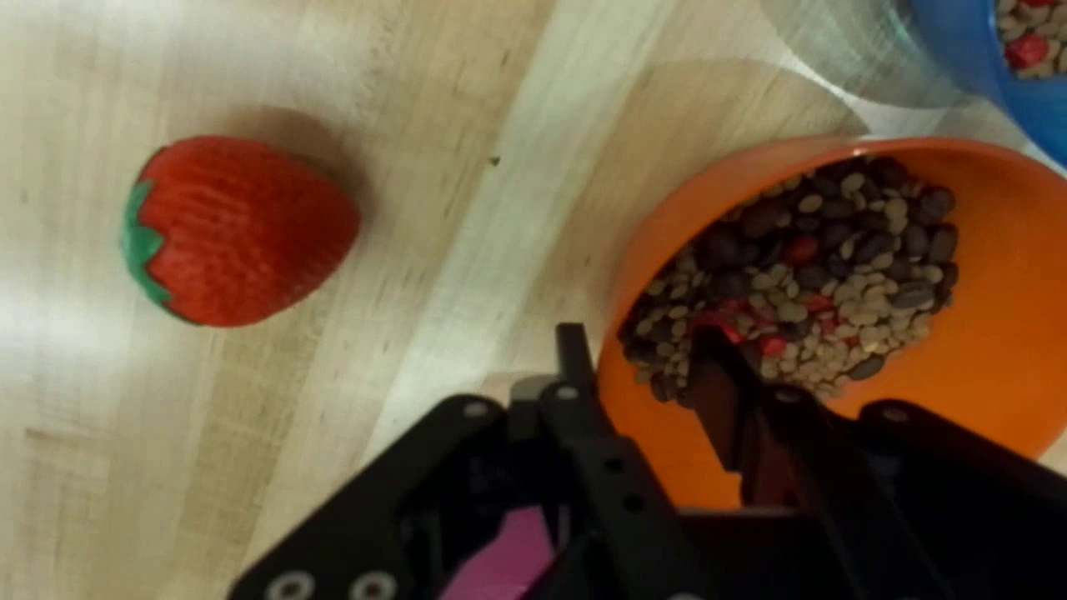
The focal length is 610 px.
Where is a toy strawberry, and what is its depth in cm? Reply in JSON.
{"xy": [242, 233], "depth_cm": 13.1}
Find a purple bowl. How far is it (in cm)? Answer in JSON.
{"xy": [504, 557], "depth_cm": 18.5}
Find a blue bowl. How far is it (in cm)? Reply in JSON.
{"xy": [959, 58], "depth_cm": 13.1}
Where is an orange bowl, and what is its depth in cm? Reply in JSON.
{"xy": [1008, 283], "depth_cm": 16.8}
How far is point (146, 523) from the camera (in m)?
0.228
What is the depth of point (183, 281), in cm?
13.0
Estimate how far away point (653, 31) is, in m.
0.151
